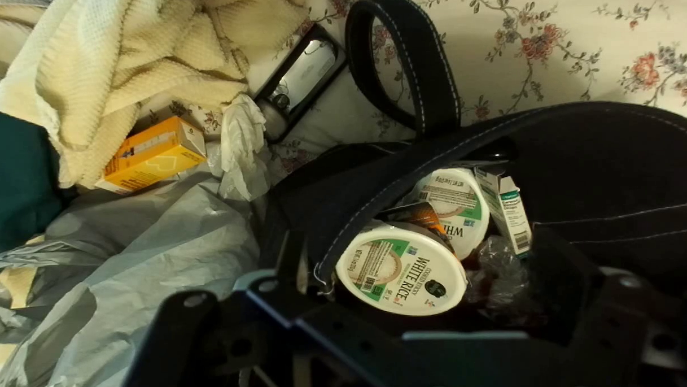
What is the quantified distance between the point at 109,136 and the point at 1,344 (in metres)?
0.246

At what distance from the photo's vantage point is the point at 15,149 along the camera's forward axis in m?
0.469

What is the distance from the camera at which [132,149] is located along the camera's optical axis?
1.639 ft

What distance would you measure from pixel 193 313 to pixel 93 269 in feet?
1.574

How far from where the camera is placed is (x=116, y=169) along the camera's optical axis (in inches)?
19.57

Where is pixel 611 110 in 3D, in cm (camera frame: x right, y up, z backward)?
(17.3, 5.3, -26.8)

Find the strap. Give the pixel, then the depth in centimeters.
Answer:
[424,61], 28.4 centimeters

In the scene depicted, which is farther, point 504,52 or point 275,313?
point 504,52

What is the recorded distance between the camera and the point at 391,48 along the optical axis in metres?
0.490

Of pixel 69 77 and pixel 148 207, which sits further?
pixel 148 207

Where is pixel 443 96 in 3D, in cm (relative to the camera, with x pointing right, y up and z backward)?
(6.9, 6.6, -28.5)

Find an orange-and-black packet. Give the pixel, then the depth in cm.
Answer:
(433, 221), 42.3 cm

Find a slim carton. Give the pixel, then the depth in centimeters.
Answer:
[512,216], 50.3 centimeters

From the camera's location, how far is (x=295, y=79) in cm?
50.8

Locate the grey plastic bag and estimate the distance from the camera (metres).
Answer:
[165, 242], 0.453 metres

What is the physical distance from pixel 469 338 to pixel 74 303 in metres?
0.427

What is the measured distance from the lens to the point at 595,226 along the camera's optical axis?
0.415m

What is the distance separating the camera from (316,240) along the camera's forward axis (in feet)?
0.899

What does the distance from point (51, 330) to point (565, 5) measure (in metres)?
0.638

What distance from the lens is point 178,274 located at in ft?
1.404

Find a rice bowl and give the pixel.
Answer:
(402, 269)

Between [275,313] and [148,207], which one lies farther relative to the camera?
[148,207]
